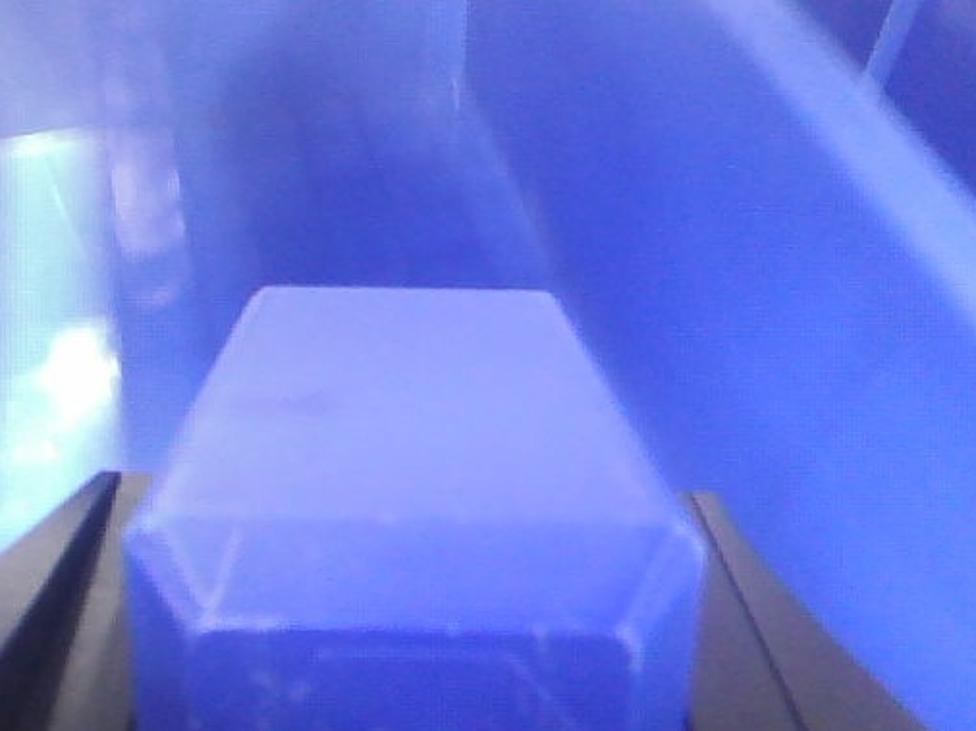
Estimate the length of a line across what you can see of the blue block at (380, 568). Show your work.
Physical size ≈ 4.3 cm
Edge pixels: (130, 568), (699, 568)
Size in pixels = 699 - 130 = 569 px
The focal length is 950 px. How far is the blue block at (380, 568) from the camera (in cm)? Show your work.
Depth = focal length * physical size / size in pixels = 950 * 4.3 / 569 = 7.2 cm
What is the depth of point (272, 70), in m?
0.462
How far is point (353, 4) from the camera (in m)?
0.448
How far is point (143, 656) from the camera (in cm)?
7.3
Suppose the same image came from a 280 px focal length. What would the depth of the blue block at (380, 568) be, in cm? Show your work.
Depth = focal length * physical size / size in pixels = 280 * 4.3 / 569 = 2.1 cm
